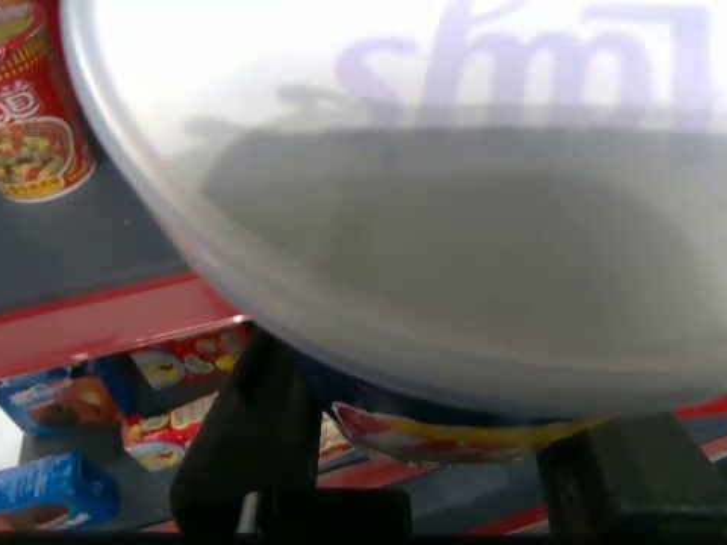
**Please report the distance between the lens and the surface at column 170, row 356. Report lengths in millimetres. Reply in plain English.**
I'd estimate 631 mm.

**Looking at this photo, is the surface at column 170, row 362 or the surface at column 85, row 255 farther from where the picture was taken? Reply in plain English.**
Probably the surface at column 170, row 362.

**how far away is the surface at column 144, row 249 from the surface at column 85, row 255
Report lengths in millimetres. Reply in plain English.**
35 mm or so.

